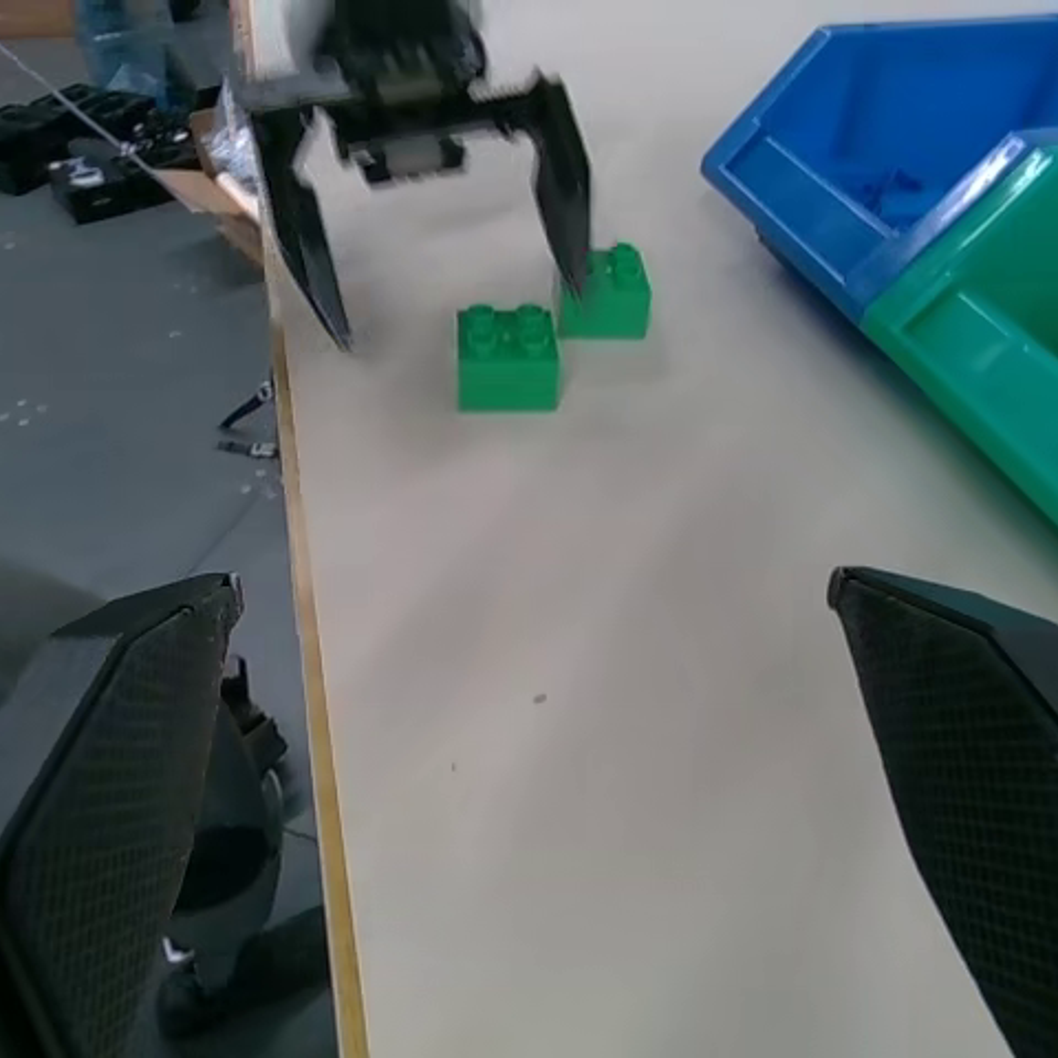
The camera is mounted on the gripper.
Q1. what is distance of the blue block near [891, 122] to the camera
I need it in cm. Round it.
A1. About 34 cm

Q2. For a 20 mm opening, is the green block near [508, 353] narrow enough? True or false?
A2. False

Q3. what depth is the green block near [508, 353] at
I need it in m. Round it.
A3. About 0.27 m

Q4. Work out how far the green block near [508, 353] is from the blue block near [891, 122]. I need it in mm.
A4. About 201 mm

